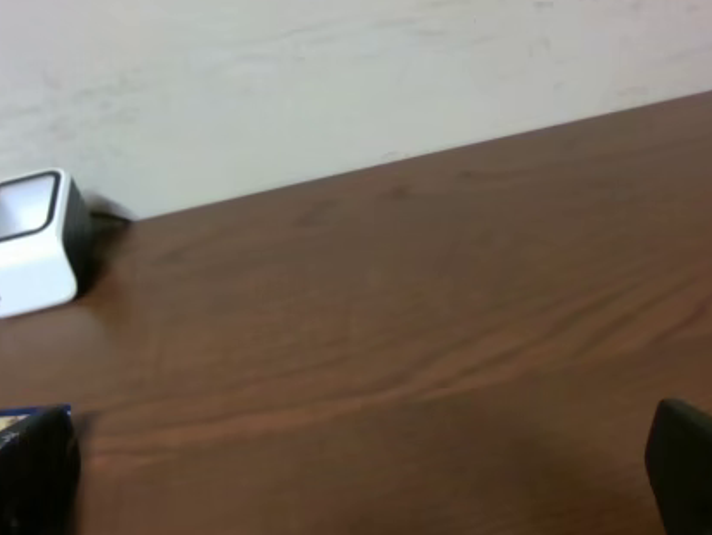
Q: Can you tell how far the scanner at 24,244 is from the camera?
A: 44.5 cm
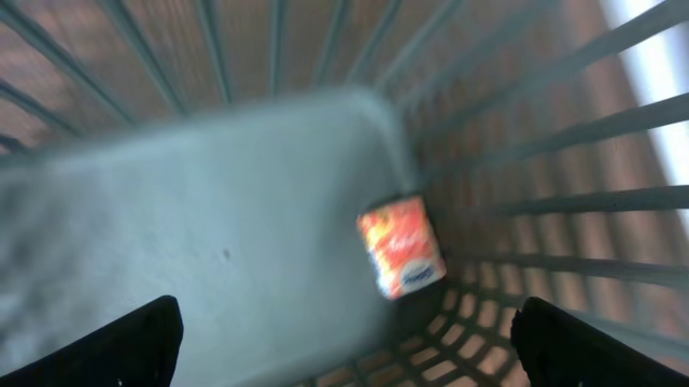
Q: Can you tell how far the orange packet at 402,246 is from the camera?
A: 29.4 cm
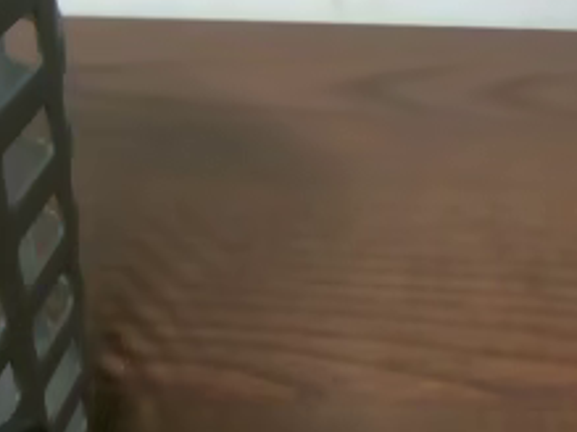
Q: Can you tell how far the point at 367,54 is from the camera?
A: 54.5 cm
